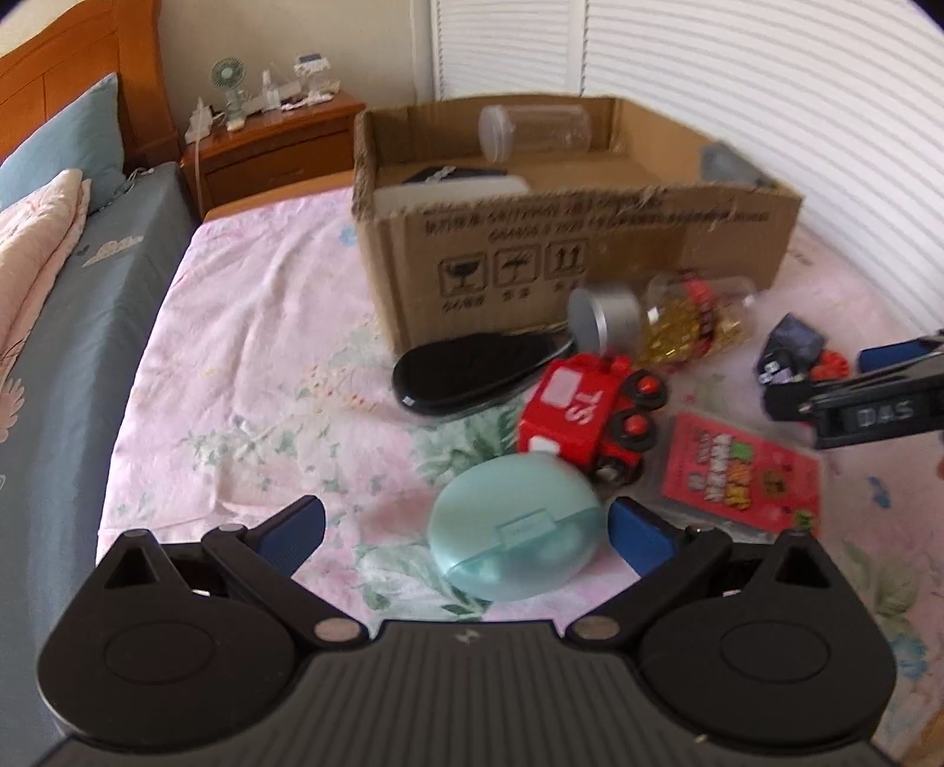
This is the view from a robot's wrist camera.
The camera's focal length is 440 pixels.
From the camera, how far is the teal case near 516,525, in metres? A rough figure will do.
Its depth is about 0.13 m.
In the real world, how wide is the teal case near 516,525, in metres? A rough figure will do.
About 0.06 m, judging by the image.
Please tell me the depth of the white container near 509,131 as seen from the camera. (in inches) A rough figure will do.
Roughly 12 in from the viewpoint.
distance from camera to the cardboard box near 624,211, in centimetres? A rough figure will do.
I'd say 17 cm.
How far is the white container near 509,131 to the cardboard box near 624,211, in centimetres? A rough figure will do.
About 20 cm.
